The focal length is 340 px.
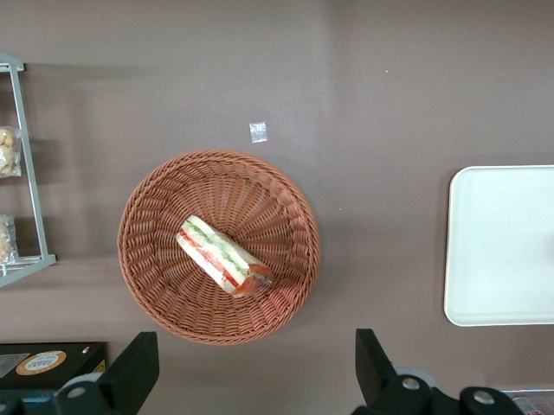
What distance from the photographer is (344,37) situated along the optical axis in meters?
0.50

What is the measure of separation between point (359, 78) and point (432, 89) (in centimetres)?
11.4

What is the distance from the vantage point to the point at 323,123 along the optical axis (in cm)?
51.9

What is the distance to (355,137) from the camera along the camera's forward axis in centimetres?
52.2

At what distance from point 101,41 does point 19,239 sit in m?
0.34

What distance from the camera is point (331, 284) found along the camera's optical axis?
0.55m

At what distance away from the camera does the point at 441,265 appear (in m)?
0.55

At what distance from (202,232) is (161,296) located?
5.32 inches

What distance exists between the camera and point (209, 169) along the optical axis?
500 mm

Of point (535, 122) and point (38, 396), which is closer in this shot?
point (38, 396)

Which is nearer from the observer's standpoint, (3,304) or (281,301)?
(281,301)

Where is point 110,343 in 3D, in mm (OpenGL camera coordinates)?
(-288, -223, -568)

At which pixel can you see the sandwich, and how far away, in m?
(224, 266), 0.439 m

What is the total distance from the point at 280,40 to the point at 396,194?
0.977ft

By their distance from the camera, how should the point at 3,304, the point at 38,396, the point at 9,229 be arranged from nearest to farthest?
the point at 38,396 < the point at 9,229 < the point at 3,304

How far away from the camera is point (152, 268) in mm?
530

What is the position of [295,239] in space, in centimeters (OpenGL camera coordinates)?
(2.5, -4.1, -52.1)

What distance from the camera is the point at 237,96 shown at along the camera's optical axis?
514 mm

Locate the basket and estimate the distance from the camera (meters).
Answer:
(164, 216), 0.524 meters
